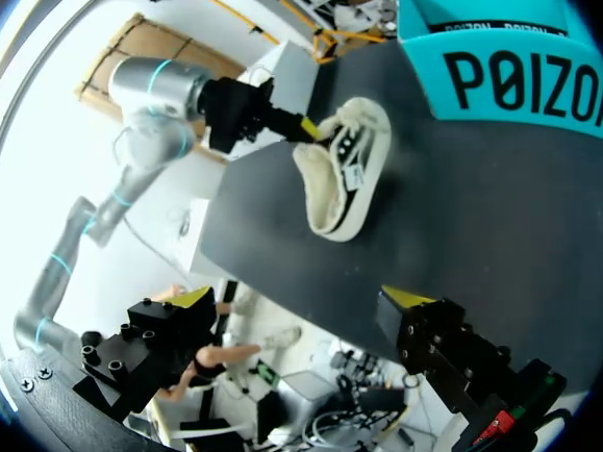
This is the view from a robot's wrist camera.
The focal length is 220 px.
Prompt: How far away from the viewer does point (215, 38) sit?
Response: 1.286 m.

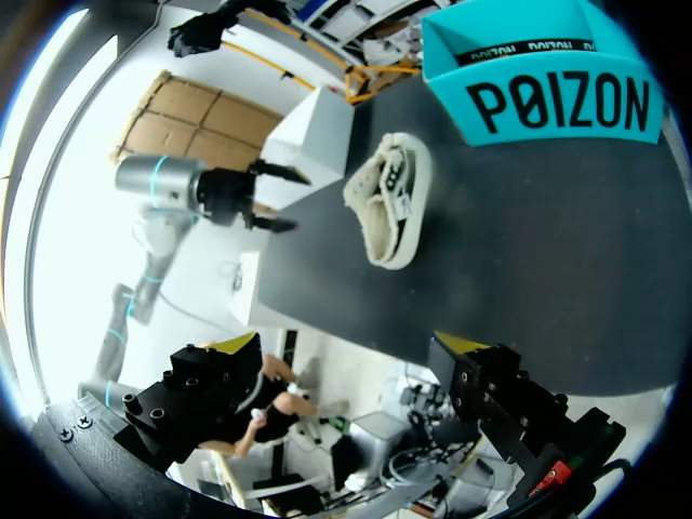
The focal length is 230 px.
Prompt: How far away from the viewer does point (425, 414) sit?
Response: 0.792 m.

